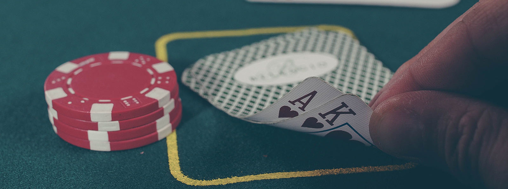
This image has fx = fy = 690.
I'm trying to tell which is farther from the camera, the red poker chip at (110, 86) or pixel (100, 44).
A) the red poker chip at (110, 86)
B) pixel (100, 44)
B) pixel (100, 44)
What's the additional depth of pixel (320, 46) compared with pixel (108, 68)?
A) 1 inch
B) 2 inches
B) 2 inches
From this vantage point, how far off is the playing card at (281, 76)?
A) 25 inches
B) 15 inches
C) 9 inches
C) 9 inches
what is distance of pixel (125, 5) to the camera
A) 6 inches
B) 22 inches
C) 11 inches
C) 11 inches
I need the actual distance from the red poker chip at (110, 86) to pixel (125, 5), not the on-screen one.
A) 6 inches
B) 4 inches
B) 4 inches
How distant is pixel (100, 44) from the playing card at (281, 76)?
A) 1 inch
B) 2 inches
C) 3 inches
C) 3 inches
